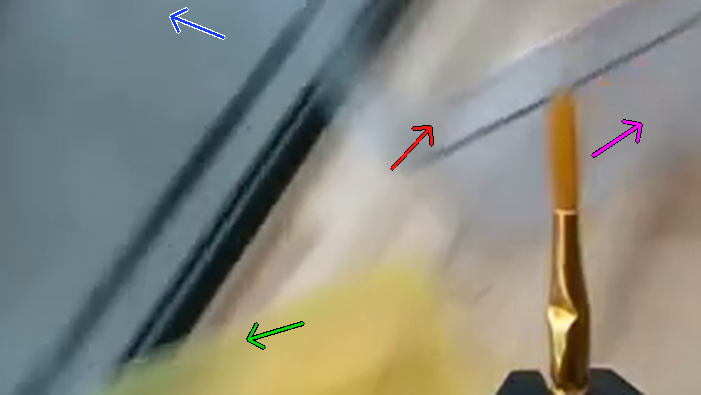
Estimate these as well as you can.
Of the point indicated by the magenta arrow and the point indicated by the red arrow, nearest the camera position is the point indicated by the magenta arrow.
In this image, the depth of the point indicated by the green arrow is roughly 38.2 cm.
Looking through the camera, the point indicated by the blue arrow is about 260.4 cm away.
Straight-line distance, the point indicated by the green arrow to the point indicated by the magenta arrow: 24.1 cm.
